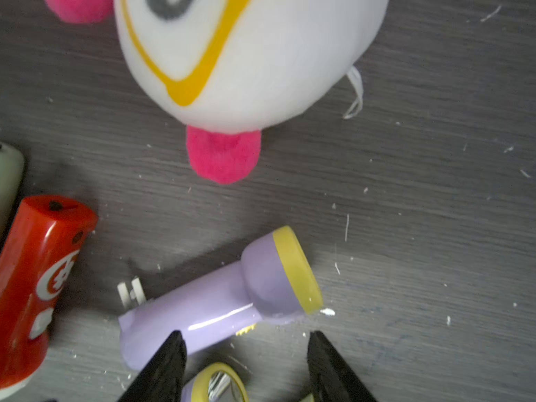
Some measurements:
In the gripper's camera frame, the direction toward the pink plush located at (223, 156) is up.
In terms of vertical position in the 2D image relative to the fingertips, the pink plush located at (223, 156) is further up.
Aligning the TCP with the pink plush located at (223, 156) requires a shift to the left.
